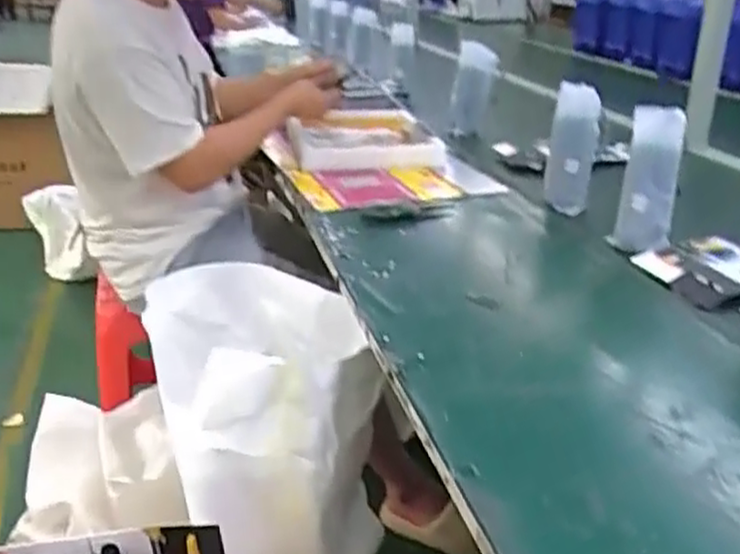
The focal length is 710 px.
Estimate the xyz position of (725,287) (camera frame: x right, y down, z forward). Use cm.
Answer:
(46.5, 1.4, 93.4)

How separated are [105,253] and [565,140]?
93.7 cm

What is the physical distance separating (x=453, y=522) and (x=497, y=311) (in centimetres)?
79.7

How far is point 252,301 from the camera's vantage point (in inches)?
47.22

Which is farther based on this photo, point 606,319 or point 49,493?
point 49,493

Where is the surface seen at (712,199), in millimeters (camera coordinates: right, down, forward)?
(812, -185, 1689)

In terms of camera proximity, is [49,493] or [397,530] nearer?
[49,493]

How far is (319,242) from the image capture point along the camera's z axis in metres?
1.128

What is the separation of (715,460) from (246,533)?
0.577m

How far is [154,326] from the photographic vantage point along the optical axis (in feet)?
4.004

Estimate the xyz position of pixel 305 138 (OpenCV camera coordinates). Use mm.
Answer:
(-134, -291, 1495)

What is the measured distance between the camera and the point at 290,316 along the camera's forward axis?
121.2cm

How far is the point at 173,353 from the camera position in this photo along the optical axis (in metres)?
1.253

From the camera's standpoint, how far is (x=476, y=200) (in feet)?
4.268

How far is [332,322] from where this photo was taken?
1210 mm

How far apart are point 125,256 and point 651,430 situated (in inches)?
44.16

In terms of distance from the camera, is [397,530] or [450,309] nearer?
[450,309]

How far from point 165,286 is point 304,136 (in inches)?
19.22

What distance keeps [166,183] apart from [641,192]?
82.2 cm

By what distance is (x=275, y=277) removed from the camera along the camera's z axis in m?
1.169

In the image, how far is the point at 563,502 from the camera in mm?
564

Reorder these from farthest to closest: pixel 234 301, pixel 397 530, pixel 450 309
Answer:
pixel 397 530, pixel 234 301, pixel 450 309

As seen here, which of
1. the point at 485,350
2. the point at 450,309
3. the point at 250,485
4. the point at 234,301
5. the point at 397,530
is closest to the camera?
the point at 485,350
